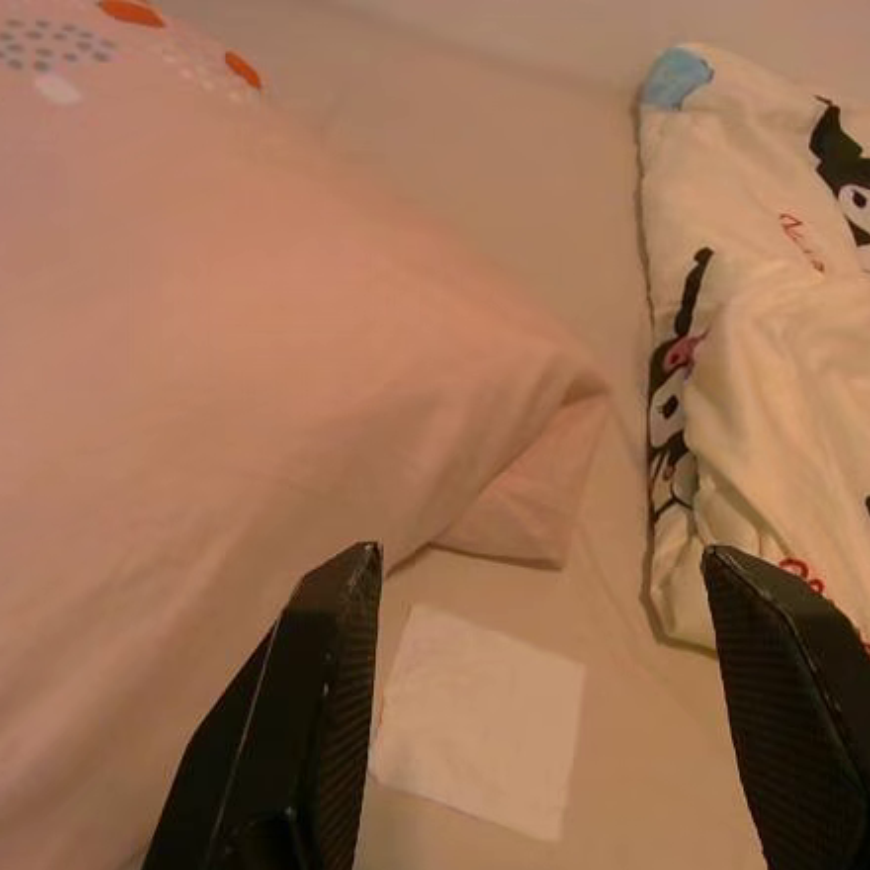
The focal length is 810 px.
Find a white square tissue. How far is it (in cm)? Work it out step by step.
Pixel: (481, 706)
Edge pixels: (386, 688), (574, 754)
Apparent size = sqrt((574 - 386)^2 + (754 - 688)^2) = 199 px
Physical size: about 10.6 cm
Depth = focal length * physical size / apparent size = 810 * 10.6 / 199 = 43.1 cm
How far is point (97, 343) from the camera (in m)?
0.320
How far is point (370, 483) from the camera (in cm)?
35.8
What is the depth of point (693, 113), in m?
0.821
